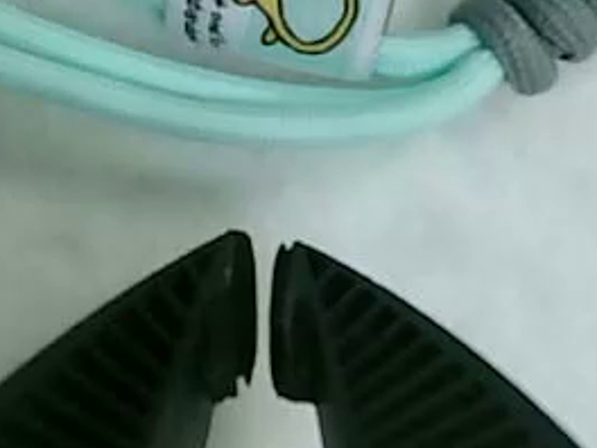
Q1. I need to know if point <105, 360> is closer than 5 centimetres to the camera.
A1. no

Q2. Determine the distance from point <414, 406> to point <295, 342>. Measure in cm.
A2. 2.6 centimetres

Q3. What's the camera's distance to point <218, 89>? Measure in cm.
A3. It's roughly 14.2 centimetres from the lens.

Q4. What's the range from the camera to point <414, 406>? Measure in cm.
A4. Around 10.3 centimetres.

